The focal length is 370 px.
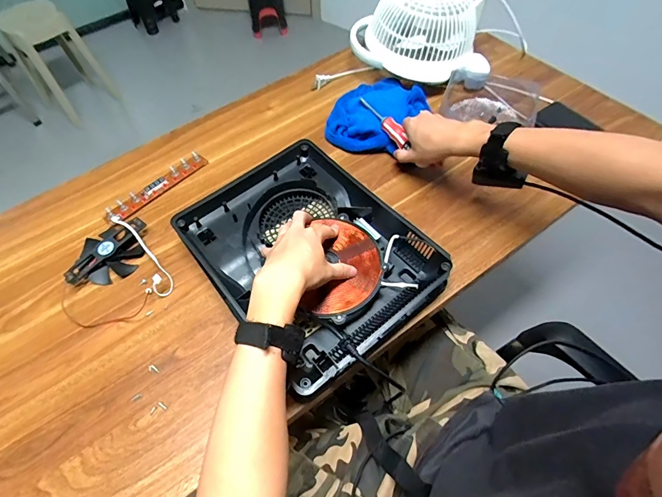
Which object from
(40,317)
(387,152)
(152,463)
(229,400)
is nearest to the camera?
(229,400)

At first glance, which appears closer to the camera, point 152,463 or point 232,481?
point 232,481

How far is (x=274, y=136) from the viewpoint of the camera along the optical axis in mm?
744

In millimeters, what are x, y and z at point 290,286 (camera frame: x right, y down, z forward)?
(-42, 39, 385)

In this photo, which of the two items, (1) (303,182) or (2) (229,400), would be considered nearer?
(2) (229,400)

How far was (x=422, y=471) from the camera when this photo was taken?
1.787ft

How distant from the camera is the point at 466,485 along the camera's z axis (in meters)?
0.401

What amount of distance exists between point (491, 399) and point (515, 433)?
187 millimetres

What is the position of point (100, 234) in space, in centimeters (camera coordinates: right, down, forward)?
(-39.5, -2.4, 62.0)

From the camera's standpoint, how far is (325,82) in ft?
2.700

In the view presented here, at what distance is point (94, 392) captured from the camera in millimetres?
480

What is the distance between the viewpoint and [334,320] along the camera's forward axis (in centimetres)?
47.7

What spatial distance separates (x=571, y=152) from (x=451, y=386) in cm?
40.4

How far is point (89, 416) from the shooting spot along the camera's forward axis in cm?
46.4

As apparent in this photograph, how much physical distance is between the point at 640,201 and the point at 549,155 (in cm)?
10.3

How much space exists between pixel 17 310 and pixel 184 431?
0.342 m

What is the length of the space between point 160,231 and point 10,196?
2013mm

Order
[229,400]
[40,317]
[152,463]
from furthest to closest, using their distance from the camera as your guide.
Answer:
[40,317] > [152,463] > [229,400]

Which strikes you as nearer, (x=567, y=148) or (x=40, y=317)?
(x=567, y=148)

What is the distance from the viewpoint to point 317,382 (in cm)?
42.7

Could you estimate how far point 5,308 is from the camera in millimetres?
550

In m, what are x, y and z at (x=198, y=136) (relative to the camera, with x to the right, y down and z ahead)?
(-0.268, -0.227, 0.747)

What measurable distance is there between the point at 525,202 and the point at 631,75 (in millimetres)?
587
